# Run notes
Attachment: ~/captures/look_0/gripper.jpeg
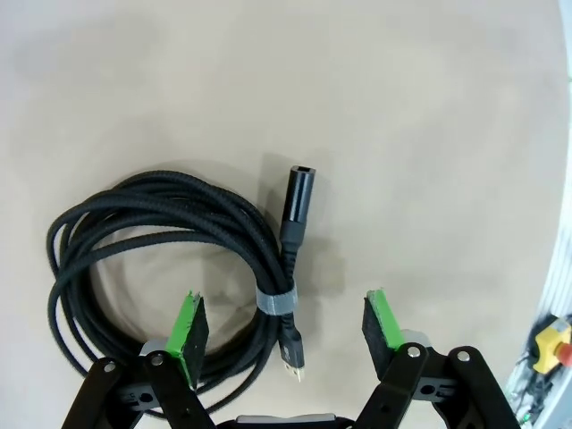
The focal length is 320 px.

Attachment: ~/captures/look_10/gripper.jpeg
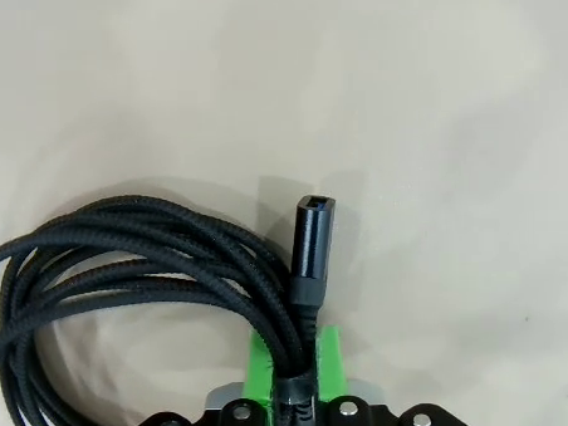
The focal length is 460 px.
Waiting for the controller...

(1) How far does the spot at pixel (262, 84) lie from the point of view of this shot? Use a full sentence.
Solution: The spot at pixel (262, 84) lies at roughly 0.138 metres from the camera.
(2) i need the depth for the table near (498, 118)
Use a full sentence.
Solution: The distance between the lens and the table near (498, 118) is 0.148 metres.
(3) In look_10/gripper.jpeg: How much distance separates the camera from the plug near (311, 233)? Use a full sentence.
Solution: From the lens, the plug near (311, 233) is about 0.131 metres away.
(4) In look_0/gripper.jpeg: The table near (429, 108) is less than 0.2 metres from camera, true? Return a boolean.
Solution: True
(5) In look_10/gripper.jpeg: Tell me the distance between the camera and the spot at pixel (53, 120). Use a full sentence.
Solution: From where the picture was taken, the spot at pixel (53, 120) is about 0.132 metres away.
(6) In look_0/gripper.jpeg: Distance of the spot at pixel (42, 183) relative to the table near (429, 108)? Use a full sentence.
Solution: The distance of the table near (429, 108) from the spot at pixel (42, 183) is about 0.199 metres.
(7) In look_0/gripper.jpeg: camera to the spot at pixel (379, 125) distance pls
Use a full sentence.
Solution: The distance between the lens and the spot at pixel (379, 125) is 0.147 metres.
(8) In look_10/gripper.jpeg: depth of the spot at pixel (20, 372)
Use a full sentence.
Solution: Measured from the camera, the spot at pixel (20, 372) is 0.139 metres away.
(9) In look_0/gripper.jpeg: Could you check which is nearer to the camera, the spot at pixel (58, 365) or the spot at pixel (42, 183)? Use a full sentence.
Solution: Of the spot at pixel (58, 365) and the spot at pixel (42, 183), nearest the camera position is the spot at pixel (42, 183).
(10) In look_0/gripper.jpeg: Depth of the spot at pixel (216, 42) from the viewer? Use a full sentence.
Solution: The spot at pixel (216, 42) lies at roughly 0.125 metres from the camera.
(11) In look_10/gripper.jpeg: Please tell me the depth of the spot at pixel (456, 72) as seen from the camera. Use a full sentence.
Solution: The z-distance from the camera to the spot at pixel (456, 72) is 0.143 metres.
